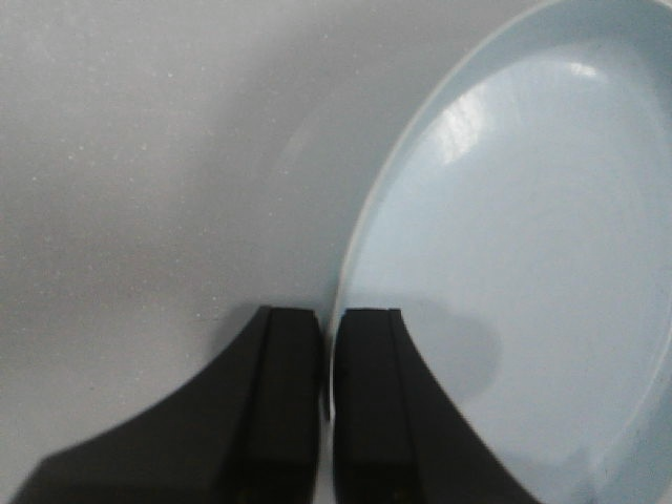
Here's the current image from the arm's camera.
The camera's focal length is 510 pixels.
Q1. How far is pixel (315, 326) from me, looking through this camera, in centimetres? Roughly is fine.
A1. ~10 cm

Q2. depth from camera for pixel (233, 111)
Give it in centimetres. Roughly is fine.
A2. ~15 cm

Q3. Is pixel (636, 327) at less than 10 cm from the camera? (Y/N)
A3. N

Q4. Depth of pixel (602, 332) minus depth of pixel (275, 114), in centimetres? Roughly is fine.
A4. ~4 cm

Q5. How far off is pixel (229, 154) from whoever took this picture, in centimetres? Roughly is fine.
A5. ~15 cm

Q6. Depth of pixel (368, 126) from the viewer, in centimetres? Roughly is fine.
A6. ~16 cm

